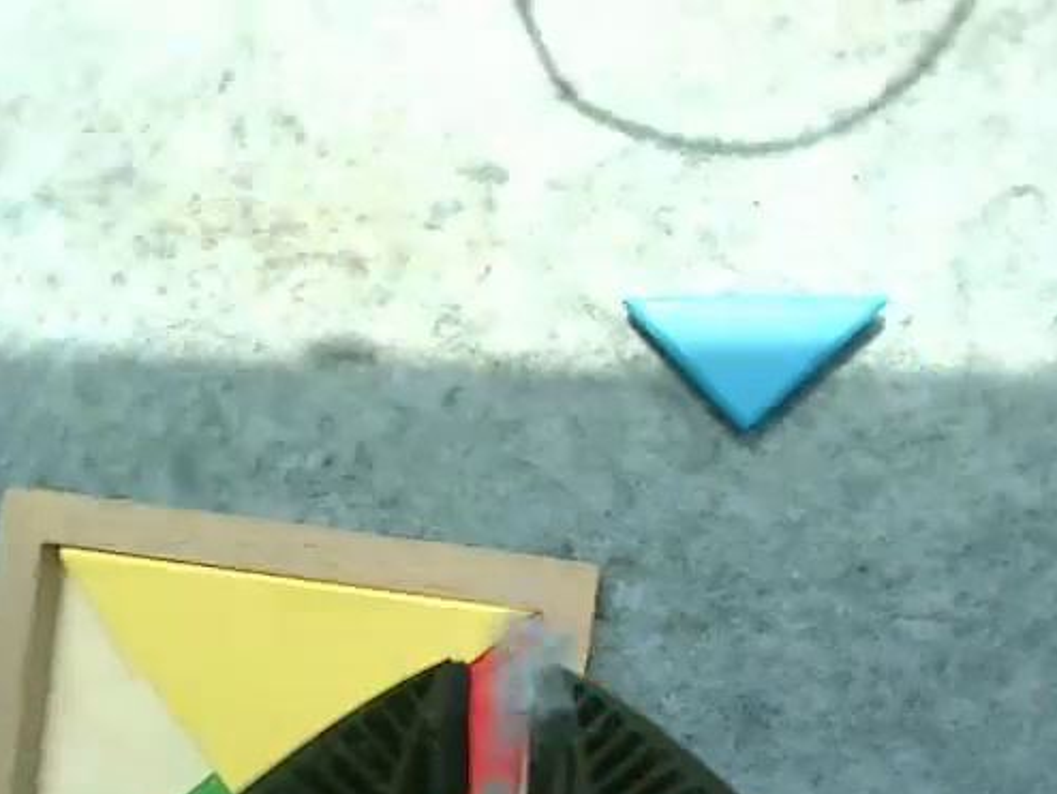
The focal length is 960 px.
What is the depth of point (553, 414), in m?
0.192
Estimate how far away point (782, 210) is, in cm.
18.7
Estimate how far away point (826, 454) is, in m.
0.186
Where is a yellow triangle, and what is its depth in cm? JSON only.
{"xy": [259, 658], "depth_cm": 18.9}
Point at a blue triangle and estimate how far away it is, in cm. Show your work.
Location: (745, 349)
Opposite edges: (755, 296), (755, 426)
Size in the image = 426 - 296 = 130 px
True size: about 2.6 cm
Depth = focal length * true size / size in the image = 960 * 2.6 / 130 = 19.2 cm
